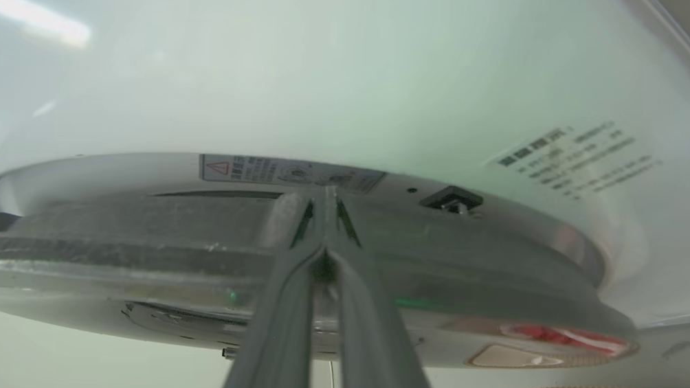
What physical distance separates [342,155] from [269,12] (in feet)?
0.182

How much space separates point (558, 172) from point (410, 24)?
0.286ft

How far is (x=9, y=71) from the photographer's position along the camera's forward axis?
0.084 meters

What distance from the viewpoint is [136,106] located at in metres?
0.097

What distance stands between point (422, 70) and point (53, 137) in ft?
0.404

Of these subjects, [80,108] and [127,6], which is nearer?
[127,6]

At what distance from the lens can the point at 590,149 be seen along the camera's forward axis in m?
0.120

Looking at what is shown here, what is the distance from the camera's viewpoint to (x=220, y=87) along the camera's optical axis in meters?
0.091

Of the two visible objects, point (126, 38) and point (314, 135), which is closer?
point (126, 38)

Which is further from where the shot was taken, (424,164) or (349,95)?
(424,164)

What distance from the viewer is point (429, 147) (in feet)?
0.379

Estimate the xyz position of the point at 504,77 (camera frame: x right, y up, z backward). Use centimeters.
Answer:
(4.2, 3.1, -9.1)

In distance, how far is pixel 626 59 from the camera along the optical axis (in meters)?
0.093

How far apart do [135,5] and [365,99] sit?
60 mm

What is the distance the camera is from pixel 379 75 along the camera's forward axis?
0.089 metres

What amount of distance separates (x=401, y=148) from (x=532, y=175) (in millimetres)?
53

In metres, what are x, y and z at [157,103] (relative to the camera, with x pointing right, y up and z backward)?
(-0.055, 0.027, -0.096)

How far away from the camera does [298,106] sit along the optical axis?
0.319 ft

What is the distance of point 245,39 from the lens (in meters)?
0.078

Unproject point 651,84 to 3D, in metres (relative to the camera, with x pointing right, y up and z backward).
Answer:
(0.088, 0.032, -0.100)

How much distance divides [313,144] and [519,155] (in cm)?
7.0
